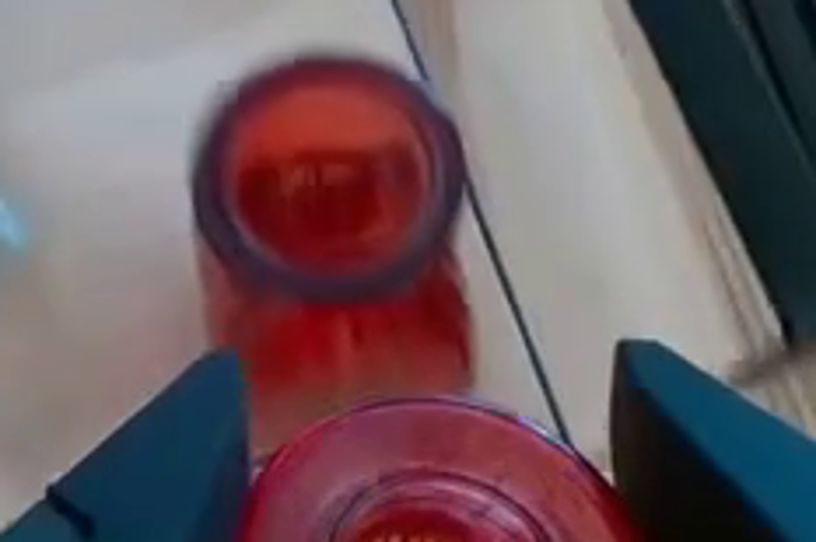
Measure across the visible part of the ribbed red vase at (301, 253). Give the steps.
Real size ≈ 3.4 cm
Opposite edges: (202, 263), (453, 238)
Size in the image = sqrt((453 - 202)^2 + (263 - 238)^2) = 252 px
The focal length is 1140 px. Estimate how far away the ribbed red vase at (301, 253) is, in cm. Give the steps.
Distance = focal length * real size / size in the image = 1140 * 3.4 / 252 = 15.4 cm
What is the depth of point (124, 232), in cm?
26.9
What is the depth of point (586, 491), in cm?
9.4
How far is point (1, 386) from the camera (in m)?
0.257
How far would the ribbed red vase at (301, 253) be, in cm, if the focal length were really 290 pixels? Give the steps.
Distance = focal length * real size / size in the image = 290 * 3.4 / 252 = 3.9 cm
